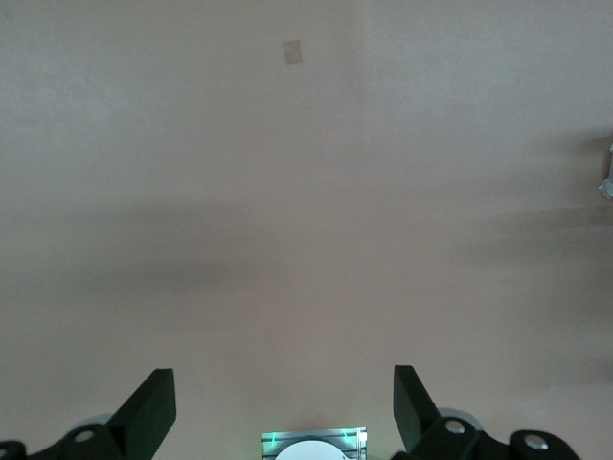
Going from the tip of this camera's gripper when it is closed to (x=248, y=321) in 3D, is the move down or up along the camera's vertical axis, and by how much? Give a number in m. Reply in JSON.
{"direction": "down", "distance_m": 0.082}

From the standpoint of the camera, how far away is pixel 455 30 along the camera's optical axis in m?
0.509

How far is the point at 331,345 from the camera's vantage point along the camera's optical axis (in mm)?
632

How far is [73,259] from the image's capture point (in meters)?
0.576

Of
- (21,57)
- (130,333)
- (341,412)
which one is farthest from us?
(341,412)

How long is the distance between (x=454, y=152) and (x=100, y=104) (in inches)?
20.34

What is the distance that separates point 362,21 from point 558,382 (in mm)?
698

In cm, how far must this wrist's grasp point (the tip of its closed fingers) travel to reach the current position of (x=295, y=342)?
48.0

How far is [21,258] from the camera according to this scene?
1.876 feet

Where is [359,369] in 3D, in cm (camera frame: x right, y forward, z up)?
(8.8, 64.6, -23.6)

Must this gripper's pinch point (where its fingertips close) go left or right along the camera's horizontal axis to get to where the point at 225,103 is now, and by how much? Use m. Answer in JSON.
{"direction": "left", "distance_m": 0.108}

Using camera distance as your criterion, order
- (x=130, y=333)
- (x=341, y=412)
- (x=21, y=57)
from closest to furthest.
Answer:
(x=21, y=57), (x=130, y=333), (x=341, y=412)

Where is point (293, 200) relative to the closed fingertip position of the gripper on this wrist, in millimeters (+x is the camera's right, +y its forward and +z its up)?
(-14, 400, 113)

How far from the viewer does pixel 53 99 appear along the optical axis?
51.4cm

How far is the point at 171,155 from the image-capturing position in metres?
0.540

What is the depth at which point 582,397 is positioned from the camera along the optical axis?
0.680m

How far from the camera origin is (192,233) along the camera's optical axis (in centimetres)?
57.2

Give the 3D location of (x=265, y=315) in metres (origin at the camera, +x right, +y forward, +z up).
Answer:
(-0.072, 0.613, -0.135)

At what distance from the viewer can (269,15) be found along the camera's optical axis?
1.627 feet

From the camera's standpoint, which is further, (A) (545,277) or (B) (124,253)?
(A) (545,277)

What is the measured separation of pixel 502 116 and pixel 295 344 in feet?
1.580

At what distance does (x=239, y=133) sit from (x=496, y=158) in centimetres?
38.6

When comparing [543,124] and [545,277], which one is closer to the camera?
[543,124]

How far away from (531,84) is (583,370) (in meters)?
0.511

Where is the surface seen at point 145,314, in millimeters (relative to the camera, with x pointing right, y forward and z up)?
(-269, 605, -132)

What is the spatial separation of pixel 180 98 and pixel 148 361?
1.418ft

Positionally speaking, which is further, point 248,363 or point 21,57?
point 248,363
